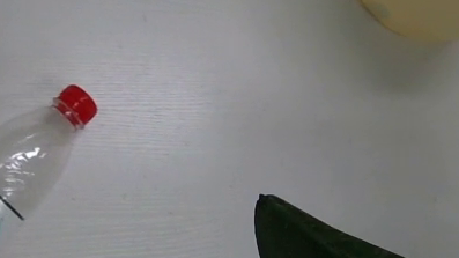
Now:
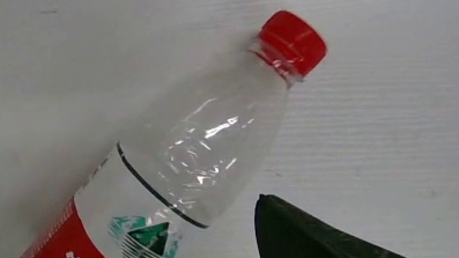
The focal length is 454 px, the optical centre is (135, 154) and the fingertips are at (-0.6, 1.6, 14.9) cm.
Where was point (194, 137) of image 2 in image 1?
[16, 156]
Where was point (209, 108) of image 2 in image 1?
[26, 140]
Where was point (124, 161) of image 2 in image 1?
out of view
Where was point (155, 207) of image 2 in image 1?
out of view
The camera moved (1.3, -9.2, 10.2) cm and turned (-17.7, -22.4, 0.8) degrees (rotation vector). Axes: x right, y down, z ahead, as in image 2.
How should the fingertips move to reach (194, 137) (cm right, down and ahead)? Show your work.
Match in image 1: (16, 156)
Lens distortion: small
Without the rotation = (16, 156) rotated by (17.7, 22.4, -0.8) degrees = (196, 12)
Disparity in y = 12 - 137 = -125 px
Pixels from centre = 12 - 154 = -142 px
Depth = (focal length · move down - pixels from centre · move ahead) / disparity = (454 · (-9.2) - (-142) · 10.2) / (-125) = (-4176.8 - (-1448.4)) / (-125) = -2728.4 / (-125) = 21.8 cm
Right of the camera = (x - centre x) · depth / focal length = (194 - 135) · 21.8 / 454 = 2.8 cm
Down from the camera = (y - centre y) · depth / focal length = (137 - 154) · 21.8 / 454 = -0.8 cm
From the fingertips = (right, down, depth) - fingertips = (2.8, -0.8, 21.8) - (-0.6, 1.6, 14.9) = (3.4, -2.4, 6.9) cm
Between the fingers? no
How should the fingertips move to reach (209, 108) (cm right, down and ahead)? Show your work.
Match in image 1: (26, 140)
Lens distortion: small
Without the rotation = (26, 140) rotated by (17.7, 22.4, -0.8) degrees = (205, -6)
Disparity in y = -6 - 108 = -114 px
Pixels from centre = -6 - 154 = -160 px
Depth = (focal length · move down - pixels from centre · move ahead) / disparity = (454 · (-9.2) - (-160) · 10.2) / (-114) = (-4176.8 - (-1632)) / (-114) = -2544.8 / (-114) = 22.3 cm
Right of the camera = (x - centre x) · depth / focal length = (209 - 135) · 22.3 / 454 = 3.6 cm
Down from the camera = (y - centre y) · depth / focal length = (108 - 154) · 22.3 / 454 = -2.3 cm
From the fingertips = (right, down, depth) - fingertips = (3.6, -2.3, 22.3) - (-0.6, 1.6, 14.9) = (4.2, -3.9, 7.4) cm
Between the fingers? no
